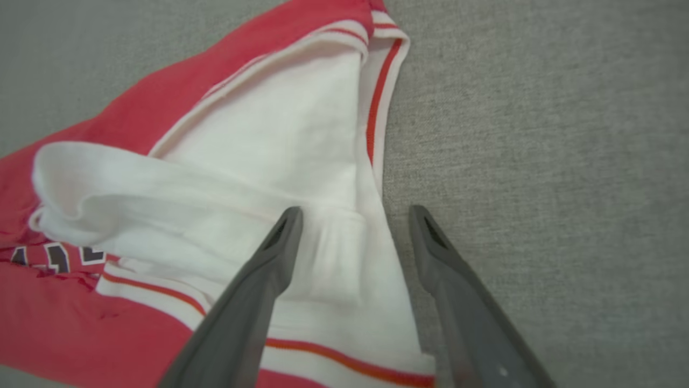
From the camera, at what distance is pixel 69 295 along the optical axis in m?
0.149

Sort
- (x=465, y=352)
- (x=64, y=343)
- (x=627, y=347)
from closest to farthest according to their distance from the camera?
(x=465, y=352)
(x=627, y=347)
(x=64, y=343)

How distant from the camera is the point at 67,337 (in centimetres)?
15.0

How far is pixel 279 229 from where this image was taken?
0.304ft

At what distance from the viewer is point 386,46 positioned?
119mm

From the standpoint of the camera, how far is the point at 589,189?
92mm

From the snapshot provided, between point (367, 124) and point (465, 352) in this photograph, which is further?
point (367, 124)

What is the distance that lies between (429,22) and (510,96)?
0.163 feet

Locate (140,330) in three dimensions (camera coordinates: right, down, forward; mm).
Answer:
(-105, 70, 134)

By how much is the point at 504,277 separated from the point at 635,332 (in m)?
0.045

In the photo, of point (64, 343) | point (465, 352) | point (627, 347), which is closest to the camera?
point (465, 352)

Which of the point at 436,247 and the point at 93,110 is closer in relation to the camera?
the point at 436,247

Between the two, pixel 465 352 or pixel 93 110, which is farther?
pixel 93 110

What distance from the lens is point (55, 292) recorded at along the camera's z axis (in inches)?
6.04

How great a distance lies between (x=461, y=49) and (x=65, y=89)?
0.900 feet

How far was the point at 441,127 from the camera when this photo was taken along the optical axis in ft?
0.357

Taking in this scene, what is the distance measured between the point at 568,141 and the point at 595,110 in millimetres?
15

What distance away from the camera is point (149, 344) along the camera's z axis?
0.433ft

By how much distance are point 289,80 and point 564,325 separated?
5.34 inches

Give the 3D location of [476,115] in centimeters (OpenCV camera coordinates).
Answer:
(5.3, -3.2, 10.6)

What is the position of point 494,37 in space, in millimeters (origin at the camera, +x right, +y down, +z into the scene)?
(63, -65, 108)

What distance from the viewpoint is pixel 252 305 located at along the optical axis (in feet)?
0.225

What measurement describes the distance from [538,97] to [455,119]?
0.031 meters
